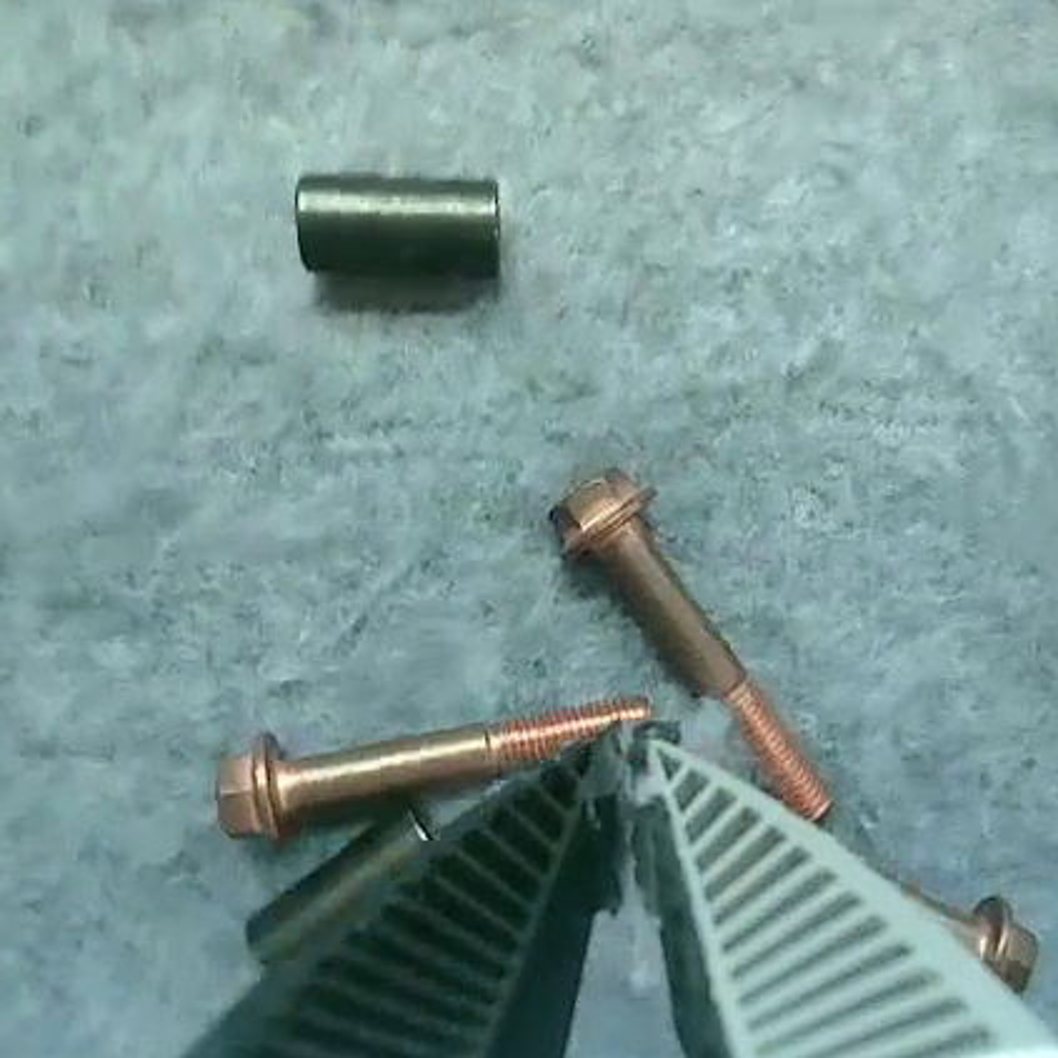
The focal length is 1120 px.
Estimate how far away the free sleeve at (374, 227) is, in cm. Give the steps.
Physical size ≈ 3.5 cm
Endpoints: (297, 224), (499, 232)
Size in pixels = √((499 − 297)² + (232 − 224)²) = 202 px
Depth = focal length × physical size / size in pixels = 1120 × 3.5 / 202 = 19.4 cm
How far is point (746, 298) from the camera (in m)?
0.225
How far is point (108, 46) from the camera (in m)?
0.215
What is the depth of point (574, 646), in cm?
21.3
